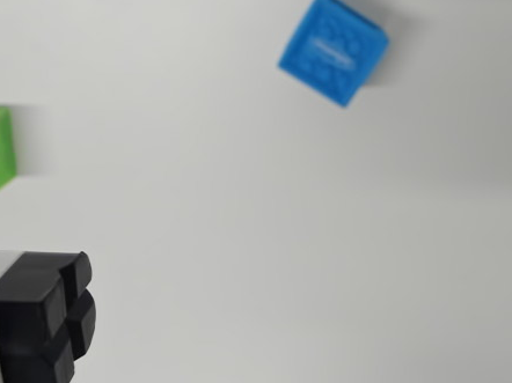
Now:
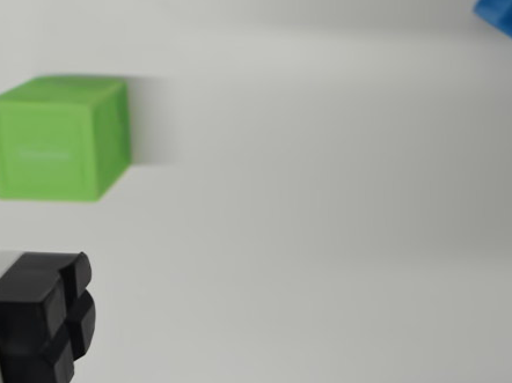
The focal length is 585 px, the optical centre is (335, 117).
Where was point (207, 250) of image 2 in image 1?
[85, 244]
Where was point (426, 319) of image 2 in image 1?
[268, 300]
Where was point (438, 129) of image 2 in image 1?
[263, 145]
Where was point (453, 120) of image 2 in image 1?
[275, 138]
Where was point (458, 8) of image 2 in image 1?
[269, 50]
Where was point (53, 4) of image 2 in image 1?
out of view
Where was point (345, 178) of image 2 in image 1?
[192, 185]
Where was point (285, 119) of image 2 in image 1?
[140, 138]
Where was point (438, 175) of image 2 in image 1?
[267, 182]
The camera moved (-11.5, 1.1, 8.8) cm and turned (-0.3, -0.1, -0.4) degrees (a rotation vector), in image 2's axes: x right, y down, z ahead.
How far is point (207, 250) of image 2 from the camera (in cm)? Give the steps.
Match in image 1: (85, 244)
Lens distortion: small
With the camera's turn undone = (85, 244) rotated by (0.3, 0.1, 0.4) degrees = (86, 239)
Disparity in x = 86 − 207 = -121 px
Pixels from centre = 86 − 335 = -249 px
Depth = (focal length × move right − pixels from centre × move ahead) / disparity = (585 × (-11.5) − (-249) × 8.8) / (-121) = (-6727.5 − (-2191.2)) / (-121) = -4536.3 / (-121) = 37.5 cm
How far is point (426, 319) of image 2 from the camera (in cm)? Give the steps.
Match in image 1: (268, 300)
Lens distortion: small
With the camera's turn undone = (268, 300) rotated by (0.3, 0.1, 0.4) degrees = (268, 296)
Disparity in x = 268 − 426 = -158 px
Pixels from centre = 268 − 335 = -67 px
Depth = (focal length × move right − pixels from centre × move ahead) / disparity = (585 × (-11.5) − (-67) × 8.8) / (-158) = (-6727.5 − (-589.6)) / (-158) = -6137.9 / (-158) = 38.8 cm
